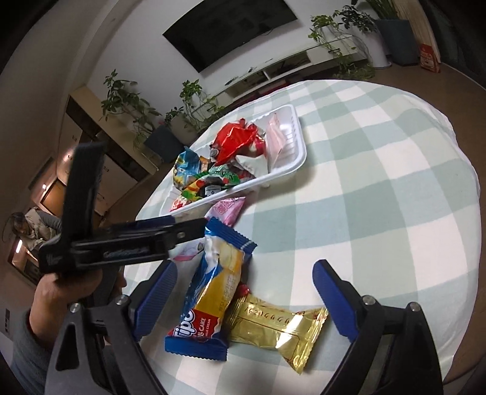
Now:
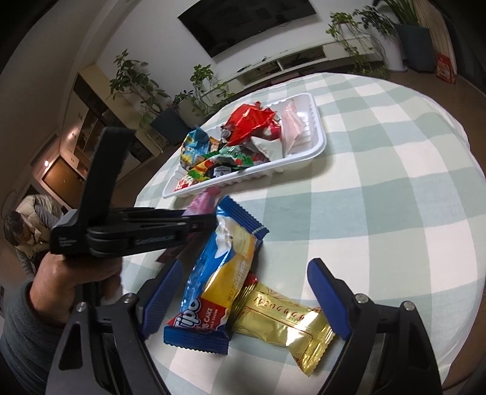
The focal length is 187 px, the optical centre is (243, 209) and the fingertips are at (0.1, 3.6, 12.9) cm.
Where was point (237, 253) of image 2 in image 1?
[224, 268]
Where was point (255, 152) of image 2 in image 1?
[242, 170]
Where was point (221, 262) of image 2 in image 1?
[211, 277]
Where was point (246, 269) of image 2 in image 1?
[234, 282]
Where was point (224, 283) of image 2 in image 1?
[215, 295]
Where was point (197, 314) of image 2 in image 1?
[193, 324]
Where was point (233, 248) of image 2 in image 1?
[219, 263]
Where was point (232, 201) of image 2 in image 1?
[218, 221]
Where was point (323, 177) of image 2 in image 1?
[306, 188]
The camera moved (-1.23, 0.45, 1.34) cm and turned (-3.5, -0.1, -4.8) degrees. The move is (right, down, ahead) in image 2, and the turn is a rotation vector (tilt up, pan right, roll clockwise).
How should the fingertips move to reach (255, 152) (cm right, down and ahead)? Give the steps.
Same point in image 1: (242, 170)
Lens distortion: small
With the camera's turn undone = (242, 170) rotated by (3.5, 0.1, 4.8) degrees = (246, 158)
Disparity in x = 246 - 255 = -9 px, too small to triangulate
Depth by eye ≈ 23.0 cm
Right of the camera ≈ 1.5 cm
Down from the camera ≈ -7.2 cm
Offset = (right, down, depth) - fingertips = (1.5, -7.2, 23.0) - (0.1, 3.6, 12.9) = (1.4, -10.8, 10.1) cm
Is that point where the fingertips would close? no
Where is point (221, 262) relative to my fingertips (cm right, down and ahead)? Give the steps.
Same point in image 1: (211, 277)
Lens distortion: too large to triangulate
Depth by eye ≈ 13.2 cm
Right of the camera ≈ -1.6 cm
Down from the camera ≈ 3.9 cm
Offset = (right, down, depth) - fingertips = (-1.6, 3.9, 13.2) - (0.1, 3.6, 12.9) = (-1.7, 0.3, 0.3) cm
Is that point where the fingertips would close? yes
